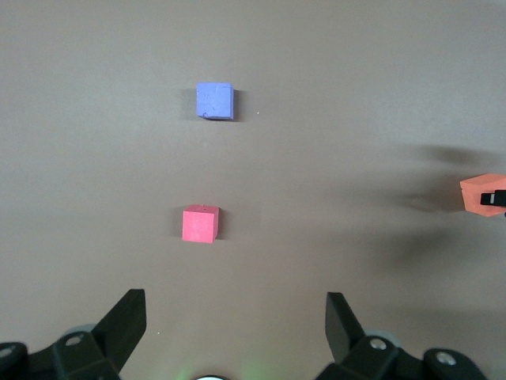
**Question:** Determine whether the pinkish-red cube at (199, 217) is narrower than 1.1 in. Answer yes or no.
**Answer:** No.

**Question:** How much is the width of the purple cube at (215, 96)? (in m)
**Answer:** About 0.064 m.

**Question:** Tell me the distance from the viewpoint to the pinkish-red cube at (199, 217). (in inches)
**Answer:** 22.9 in, roughly.

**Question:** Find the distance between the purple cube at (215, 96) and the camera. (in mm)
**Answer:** I'd estimate 547 mm.

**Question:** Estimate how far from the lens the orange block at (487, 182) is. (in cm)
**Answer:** Maybe 56.9 cm.

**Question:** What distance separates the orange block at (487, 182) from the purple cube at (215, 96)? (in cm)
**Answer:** They're about 52.9 cm apart.

